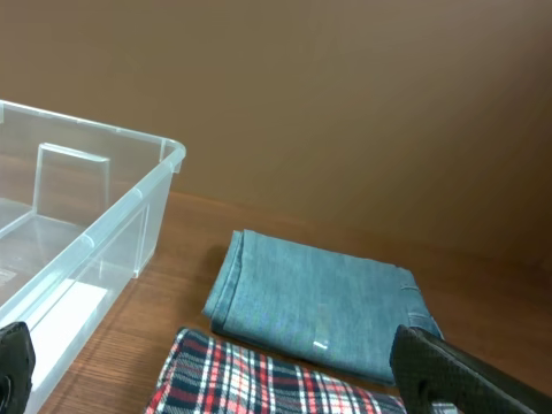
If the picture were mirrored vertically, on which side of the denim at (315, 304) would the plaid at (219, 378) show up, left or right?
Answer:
left
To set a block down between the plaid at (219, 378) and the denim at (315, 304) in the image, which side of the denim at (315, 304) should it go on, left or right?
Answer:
left
